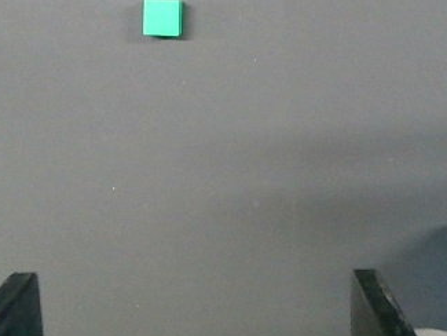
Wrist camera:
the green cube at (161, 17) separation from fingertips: 39.9 cm
